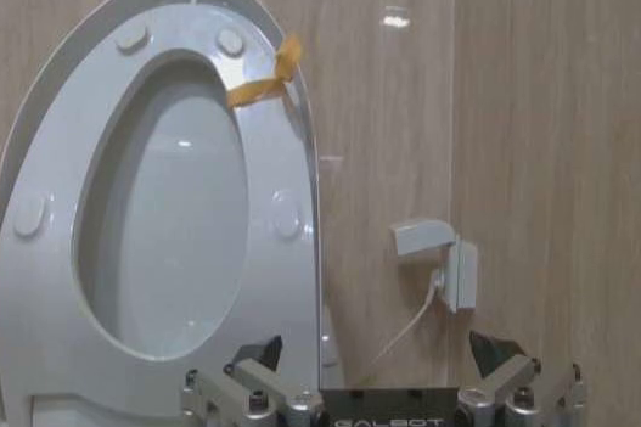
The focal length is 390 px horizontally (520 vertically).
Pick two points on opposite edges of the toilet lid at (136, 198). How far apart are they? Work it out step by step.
Real size ~ 35.0 cm
Opposite edges: (4, 213), (316, 178)
Size in the image = sqrt((316 - 4)**2 + (213 - 178)**2) = 314 px
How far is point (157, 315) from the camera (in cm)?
50.9
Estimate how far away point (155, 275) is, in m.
0.52
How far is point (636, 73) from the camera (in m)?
0.38
